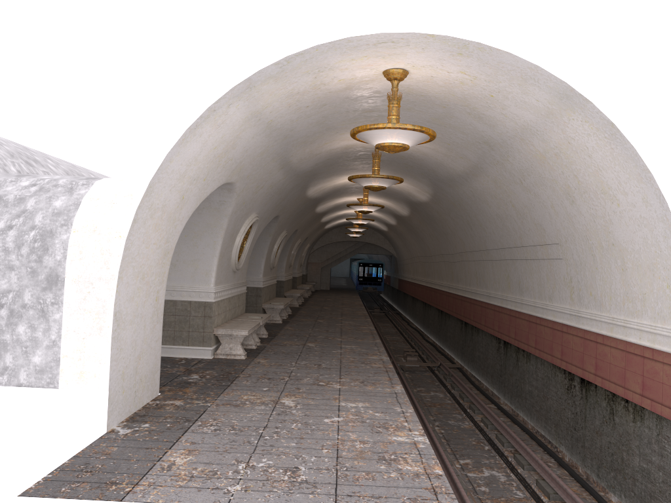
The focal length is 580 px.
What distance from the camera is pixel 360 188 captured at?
17570 mm

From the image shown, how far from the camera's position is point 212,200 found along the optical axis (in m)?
9.34

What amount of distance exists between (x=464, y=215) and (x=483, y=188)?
110 inches

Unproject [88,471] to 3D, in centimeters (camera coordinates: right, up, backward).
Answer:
(-195, -174, -459)

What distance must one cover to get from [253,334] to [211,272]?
2272 millimetres

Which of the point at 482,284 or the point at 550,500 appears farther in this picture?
the point at 482,284

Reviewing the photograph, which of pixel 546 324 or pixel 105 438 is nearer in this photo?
pixel 105 438

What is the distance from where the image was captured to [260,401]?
7128mm

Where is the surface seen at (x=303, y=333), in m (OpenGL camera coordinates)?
(-0.77, -1.98, -14.09)

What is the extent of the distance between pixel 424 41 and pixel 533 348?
20.7 feet

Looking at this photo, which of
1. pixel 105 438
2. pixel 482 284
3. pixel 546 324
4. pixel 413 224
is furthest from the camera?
pixel 413 224

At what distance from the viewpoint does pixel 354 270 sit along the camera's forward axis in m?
55.3

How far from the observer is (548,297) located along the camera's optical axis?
31.1 feet

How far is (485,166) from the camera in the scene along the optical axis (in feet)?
31.5

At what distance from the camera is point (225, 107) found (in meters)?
6.00

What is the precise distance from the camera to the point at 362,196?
64.5 ft

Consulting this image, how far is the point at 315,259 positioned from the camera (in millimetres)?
35445

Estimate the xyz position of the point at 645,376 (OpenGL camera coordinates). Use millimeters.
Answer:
(3422, -1377, -6409)

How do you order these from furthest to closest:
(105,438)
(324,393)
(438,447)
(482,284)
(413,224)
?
(413,224), (482,284), (438,447), (324,393), (105,438)

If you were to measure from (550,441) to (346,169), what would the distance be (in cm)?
734

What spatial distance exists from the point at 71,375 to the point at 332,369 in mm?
3924

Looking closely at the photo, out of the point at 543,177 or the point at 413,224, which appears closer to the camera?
the point at 543,177

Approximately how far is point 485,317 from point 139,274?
9339 millimetres
